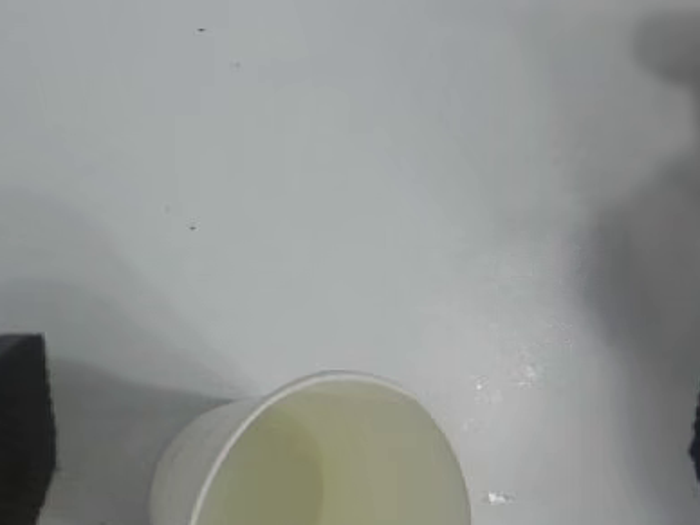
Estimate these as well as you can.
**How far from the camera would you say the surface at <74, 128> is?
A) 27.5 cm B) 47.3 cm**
A

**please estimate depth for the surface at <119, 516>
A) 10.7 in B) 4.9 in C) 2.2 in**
A

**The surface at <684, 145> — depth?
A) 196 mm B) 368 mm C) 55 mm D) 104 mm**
B

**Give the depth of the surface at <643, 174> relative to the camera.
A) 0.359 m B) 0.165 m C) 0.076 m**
A

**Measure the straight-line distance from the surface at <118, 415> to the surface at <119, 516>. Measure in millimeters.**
27 mm.

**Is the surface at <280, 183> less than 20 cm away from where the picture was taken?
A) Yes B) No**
B

